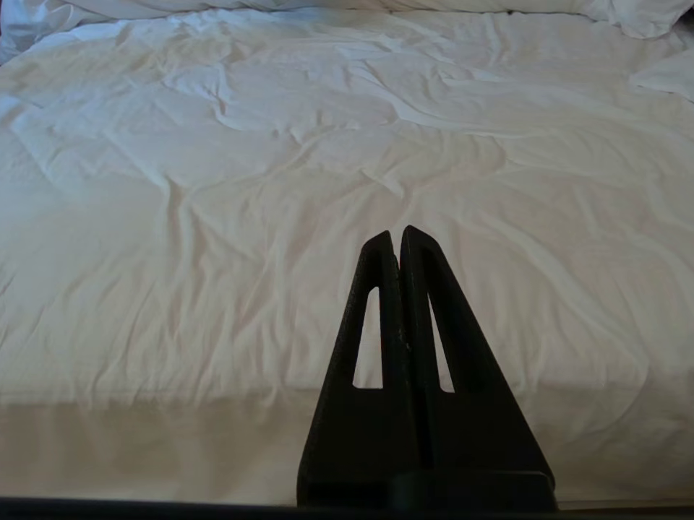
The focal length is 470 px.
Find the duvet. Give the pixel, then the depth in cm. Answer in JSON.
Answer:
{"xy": [181, 180], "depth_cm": 64.4}

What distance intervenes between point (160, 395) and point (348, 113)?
53.9 centimetres

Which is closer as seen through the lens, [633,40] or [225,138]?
[225,138]

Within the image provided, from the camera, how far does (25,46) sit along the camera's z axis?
117.2cm

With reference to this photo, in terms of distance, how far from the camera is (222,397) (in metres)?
0.425

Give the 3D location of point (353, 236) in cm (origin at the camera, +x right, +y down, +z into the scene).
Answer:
(0.7, -2.7, 53.9)

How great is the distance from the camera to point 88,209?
1.980 ft

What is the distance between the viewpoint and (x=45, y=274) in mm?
517

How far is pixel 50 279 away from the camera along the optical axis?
512 millimetres

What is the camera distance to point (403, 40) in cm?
102.4

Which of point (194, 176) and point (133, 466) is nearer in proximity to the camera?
point (133, 466)

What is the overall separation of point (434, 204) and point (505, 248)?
0.355ft

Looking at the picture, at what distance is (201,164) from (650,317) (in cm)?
58.5

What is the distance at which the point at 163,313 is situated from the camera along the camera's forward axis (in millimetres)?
473

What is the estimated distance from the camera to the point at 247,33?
1077mm

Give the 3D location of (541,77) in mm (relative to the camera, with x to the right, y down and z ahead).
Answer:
(358, -337, 860)

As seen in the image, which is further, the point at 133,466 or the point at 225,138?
the point at 225,138

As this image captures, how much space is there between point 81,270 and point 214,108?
0.401m
